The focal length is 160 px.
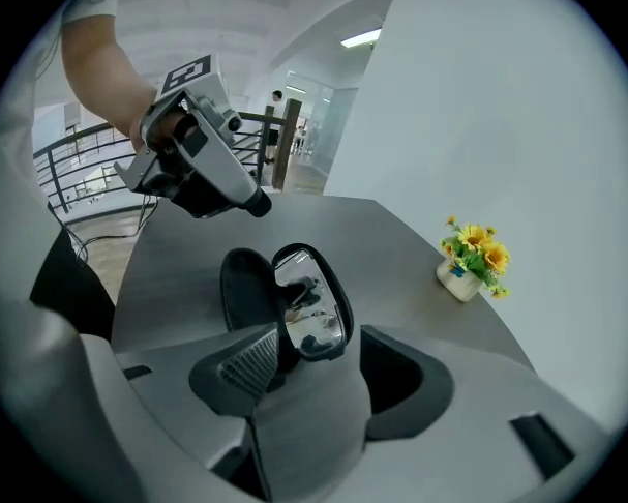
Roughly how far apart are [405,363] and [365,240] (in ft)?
1.10

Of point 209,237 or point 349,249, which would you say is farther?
point 349,249

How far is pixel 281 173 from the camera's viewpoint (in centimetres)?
185.4

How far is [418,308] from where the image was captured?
25.4 centimetres

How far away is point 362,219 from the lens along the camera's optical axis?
0.46 meters

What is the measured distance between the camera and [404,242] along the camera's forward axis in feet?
1.41

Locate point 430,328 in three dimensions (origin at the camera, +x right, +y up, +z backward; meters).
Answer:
(0.208, -0.140, -0.225)

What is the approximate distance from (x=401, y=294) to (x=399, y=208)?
42.9 cm

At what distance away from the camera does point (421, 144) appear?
433 millimetres

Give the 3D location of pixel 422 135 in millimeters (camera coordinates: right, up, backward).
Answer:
(395, 424, -418)

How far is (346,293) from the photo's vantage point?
0.24 m

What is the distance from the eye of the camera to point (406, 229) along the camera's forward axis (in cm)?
51.0

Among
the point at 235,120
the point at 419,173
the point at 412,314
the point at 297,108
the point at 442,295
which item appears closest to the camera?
the point at 235,120

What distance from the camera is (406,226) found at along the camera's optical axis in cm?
53.7

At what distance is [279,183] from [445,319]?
2.12m

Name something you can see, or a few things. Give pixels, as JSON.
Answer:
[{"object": "railing", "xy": [83, 173]}]

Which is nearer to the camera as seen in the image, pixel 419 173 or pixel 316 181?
pixel 419 173

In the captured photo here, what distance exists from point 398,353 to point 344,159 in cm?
91.1
